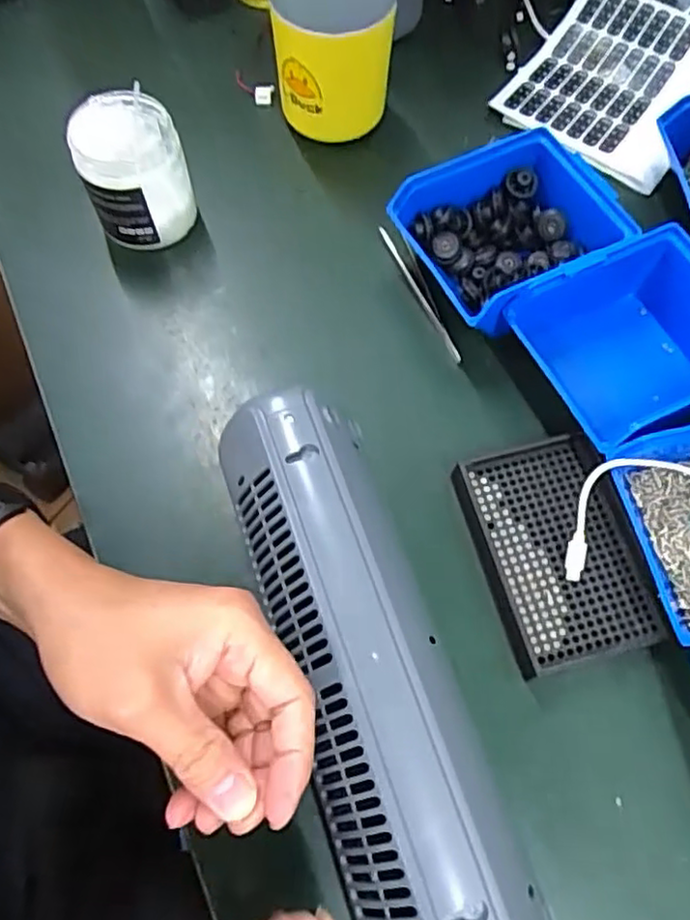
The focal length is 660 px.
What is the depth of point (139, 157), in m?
0.454
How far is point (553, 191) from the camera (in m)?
0.444
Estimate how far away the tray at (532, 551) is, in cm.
40.4
